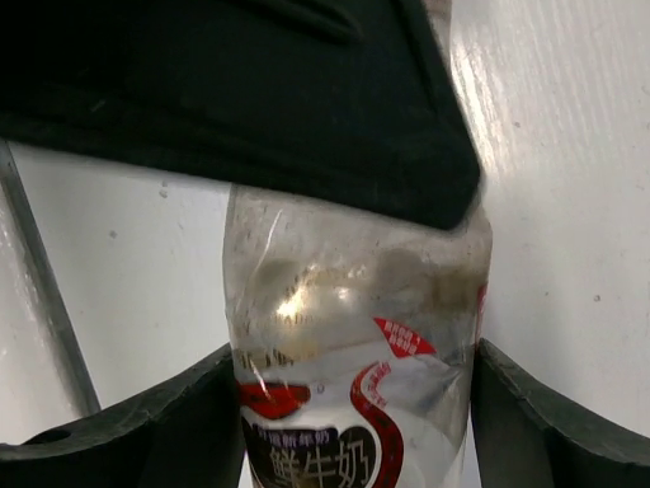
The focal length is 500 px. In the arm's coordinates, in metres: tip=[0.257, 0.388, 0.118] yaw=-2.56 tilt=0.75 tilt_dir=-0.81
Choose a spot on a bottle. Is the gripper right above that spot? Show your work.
Bottle: pixel (354, 306)
Where the gripper would land: (362, 348)
Error right in the picture ≈ 0.007 m
Error up in the picture ≈ 0.021 m
Picture right, in the arm's axes = (cos(yaw), sin(yaw)) = (cos(-2.56), sin(-2.56)) = (-0.836, -0.549)
Picture up, in the arm's axes = (-sin(yaw), cos(yaw)) = (0.549, -0.836)
Move = error right · picture right + error up · picture up = 0.007 · (-0.836, -0.549) + 0.021 · (0.549, -0.836) = (0.006, -0.021) m
Goal = tip + move = (0.257, 0.388) + (0.006, -0.021) = (0.263, 0.367) m
Distance to move = √(0.006² + (-0.021)²) = 0.022 m
Lined up (within 0.02 m)? 0.022 ≥ 0.02, so no
